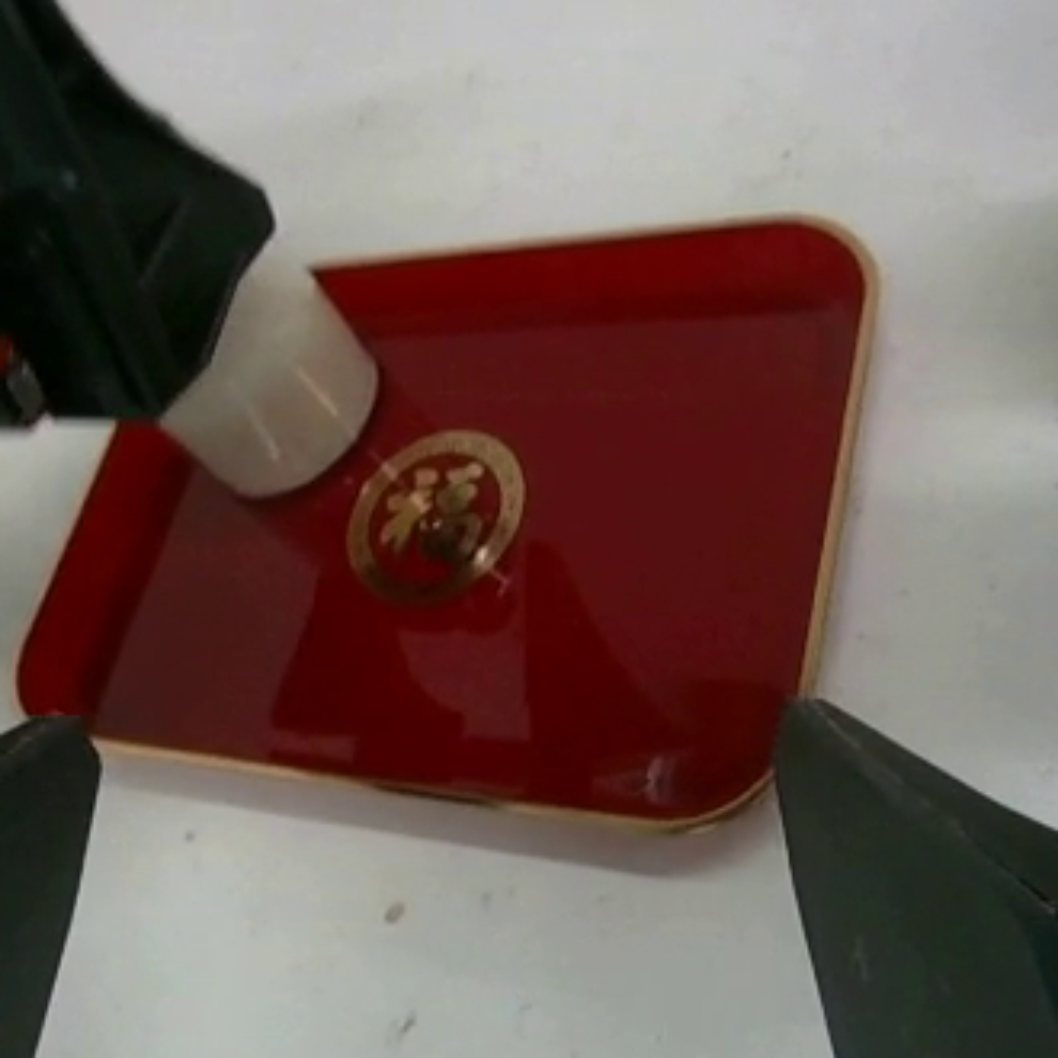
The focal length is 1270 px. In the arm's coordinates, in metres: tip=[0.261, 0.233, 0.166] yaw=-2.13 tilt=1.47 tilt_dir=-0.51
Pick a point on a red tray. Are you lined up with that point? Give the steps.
Red tray: pixel (629, 408)
Going straight down, the gripper lands at: (766, 1017)
Gap right in the picture ≈ -0.013 m
Gap up in the picture ≈ 0.162 m
Picture right, in the arm's axes = (cos(yaw), sin(yaw)) = (cos(-2.13), sin(-2.13)) = (-0.531, -0.848)
Picture up, in the arm's axes = (-sin(yaw), cos(yaw)) = (0.848, -0.531)
Move = gap right · picture right + gap up · picture up = -0.013 · (-0.531, -0.848) + 0.162 · (0.848, -0.531) = (0.144, -0.075) m
New position = tip + move = (0.261, 0.233) + (0.144, -0.075) = (0.405, 0.158) m
Length of the move = √(0.144² + (-0.075)²) = 0.162 m
Lined up (within 0.02 m)? 0.162 ≥ 0.02, so no
